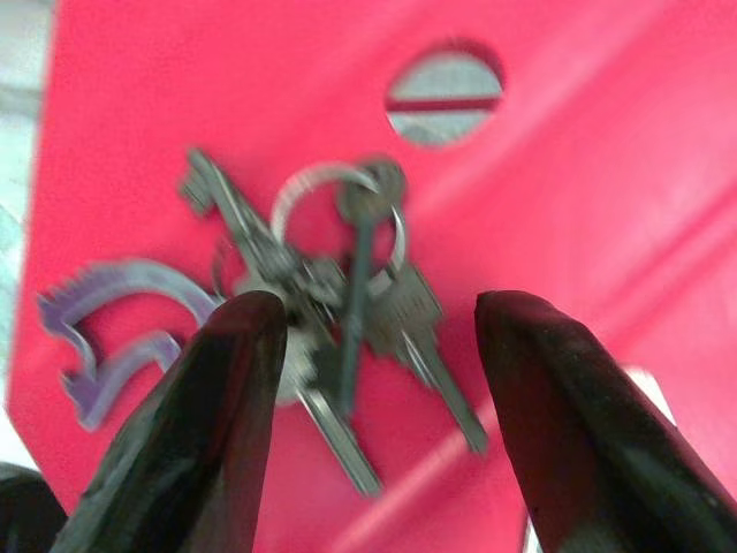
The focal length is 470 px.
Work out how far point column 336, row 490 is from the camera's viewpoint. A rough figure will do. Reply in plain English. In this image, the depth of point column 336, row 490 is roughly 0.11 m.
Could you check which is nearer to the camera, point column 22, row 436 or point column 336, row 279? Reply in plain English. In this photo, of point column 22, row 436 and point column 336, row 279, the one closer to the camera is point column 336, row 279.
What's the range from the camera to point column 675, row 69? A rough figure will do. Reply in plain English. Point column 675, row 69 lies at roughly 0.10 m from the camera.
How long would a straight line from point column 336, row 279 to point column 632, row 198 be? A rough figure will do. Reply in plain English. From point column 336, row 279 to point column 632, row 198 it is 0.07 m.
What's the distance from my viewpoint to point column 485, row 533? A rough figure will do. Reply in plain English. Along the camera's viewing axis, point column 485, row 533 is 0.10 m out.
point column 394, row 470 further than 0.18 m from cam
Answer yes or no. no
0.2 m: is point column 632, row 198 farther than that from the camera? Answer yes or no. no
